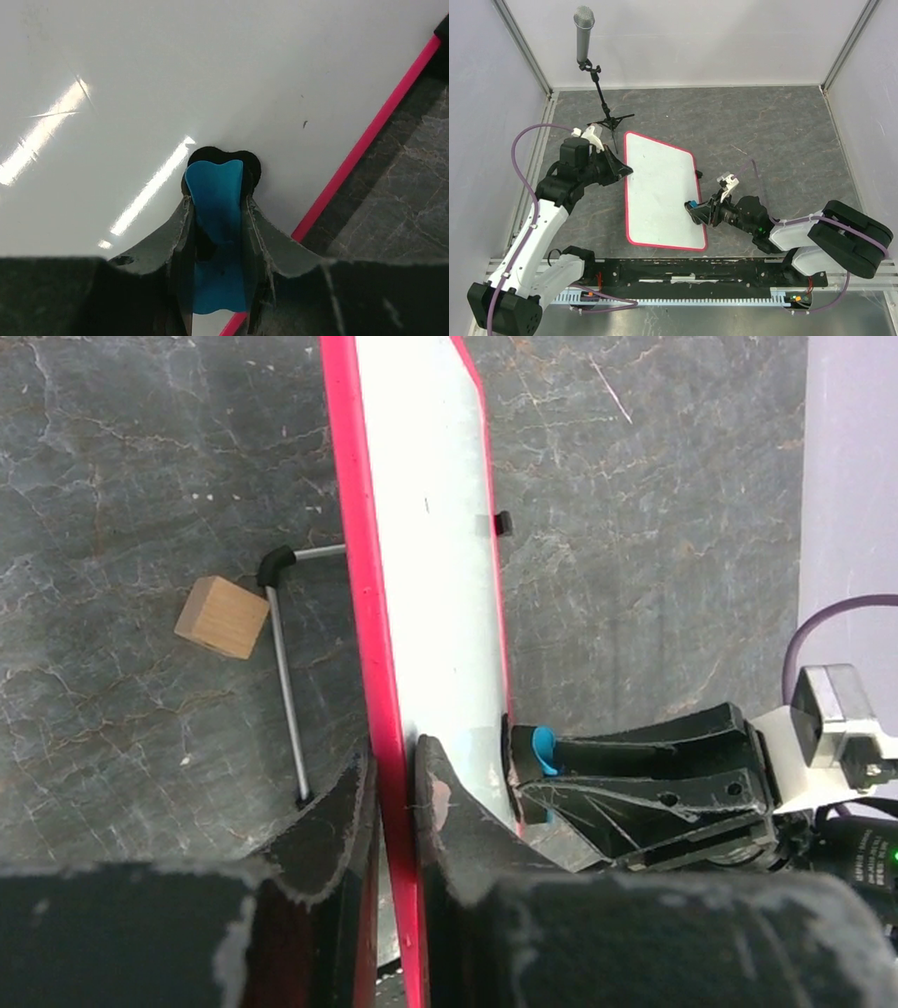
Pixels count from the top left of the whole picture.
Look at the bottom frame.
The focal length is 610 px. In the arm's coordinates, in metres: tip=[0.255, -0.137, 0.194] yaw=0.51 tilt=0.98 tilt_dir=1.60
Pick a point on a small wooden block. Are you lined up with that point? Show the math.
Small wooden block: pixel (221, 616)
Where the gripper would land if lowered vertically: (185, 696)
Gap right in the image ~ 0.009 m
Gap up in the image ~ 0.039 m
Image right, in the arm's axes = (cos(yaw), sin(yaw)) = (cos(0.51), sin(0.51)) = (0.873, 0.488)
Image up, in the arm's axes = (-sin(yaw), cos(yaw)) = (-0.488, 0.873)
Move = gap right * image right + gap up * image up = 0.009 * (0.873, 0.488) + 0.039 * (-0.488, 0.873) = (-0.011, 0.038) m
Target = tip + move = (0.255, -0.137) + (-0.011, 0.038) = (0.244, -0.099) m
Distance to move = sqrt((-0.011)**2 + 0.038**2) = 0.040 m
Lined up (within 0.02 m)? 0.040 >= 0.02, so no
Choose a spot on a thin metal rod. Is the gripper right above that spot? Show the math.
Thin metal rod: pixel (283, 681)
Where the gripper would land if lowered vertically: (185, 696)
Gap right in the image ~ 0.054 m
Gap up in the image ~ 0.006 m
Image right, in the arm's axes = (cos(yaw), sin(yaw)) = (cos(0.51), sin(0.51)) = (0.873, 0.488)
Image up, in the arm's axes = (-sin(yaw), cos(yaw)) = (-0.488, 0.873)
Move = gap right * image right + gap up * image up = 0.054 * (0.873, 0.488) + 0.006 * (-0.488, 0.873) = (0.044, 0.032) m
Target = tip + move = (0.255, -0.137) + (0.044, 0.032) = (0.299, -0.105) m
Distance to move = sqrt(0.044**2 + 0.032**2) = 0.054 m
Lined up (within 0.02 m)? 0.054 >= 0.02, so no
